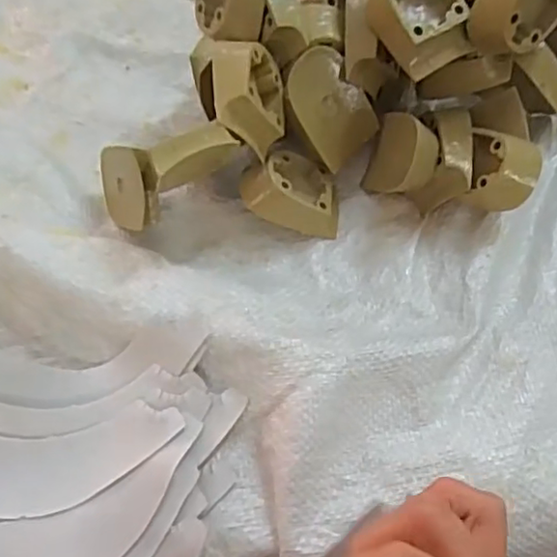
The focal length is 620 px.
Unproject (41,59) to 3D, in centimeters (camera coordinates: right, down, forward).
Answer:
(-15.0, -13.7, 42.5)

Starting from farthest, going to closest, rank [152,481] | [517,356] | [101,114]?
1. [101,114]
2. [517,356]
3. [152,481]

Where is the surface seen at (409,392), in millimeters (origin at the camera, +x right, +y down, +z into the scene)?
(65, 56, 299)

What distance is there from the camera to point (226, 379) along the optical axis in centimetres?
29.7

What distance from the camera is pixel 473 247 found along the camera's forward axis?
34.3 cm

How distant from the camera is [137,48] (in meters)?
0.425

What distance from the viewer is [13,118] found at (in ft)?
1.282

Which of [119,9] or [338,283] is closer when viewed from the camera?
[338,283]

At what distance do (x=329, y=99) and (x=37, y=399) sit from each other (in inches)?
8.14

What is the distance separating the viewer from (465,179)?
329mm

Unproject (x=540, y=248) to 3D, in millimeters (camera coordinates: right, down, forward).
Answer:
(146, -16, 344)

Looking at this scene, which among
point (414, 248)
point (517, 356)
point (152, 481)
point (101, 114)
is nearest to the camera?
point (152, 481)

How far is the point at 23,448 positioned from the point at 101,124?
206 millimetres

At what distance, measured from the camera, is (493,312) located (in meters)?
0.330

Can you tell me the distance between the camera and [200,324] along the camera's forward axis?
0.974 ft

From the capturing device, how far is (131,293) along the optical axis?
307 millimetres

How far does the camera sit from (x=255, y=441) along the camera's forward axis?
11.44 inches

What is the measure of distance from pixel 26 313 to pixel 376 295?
7.01 inches

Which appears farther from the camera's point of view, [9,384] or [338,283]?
[338,283]

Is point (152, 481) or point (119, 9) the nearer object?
point (152, 481)

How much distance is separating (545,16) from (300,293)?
7.22 inches

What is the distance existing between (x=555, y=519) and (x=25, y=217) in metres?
0.303

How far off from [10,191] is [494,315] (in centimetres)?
26.9
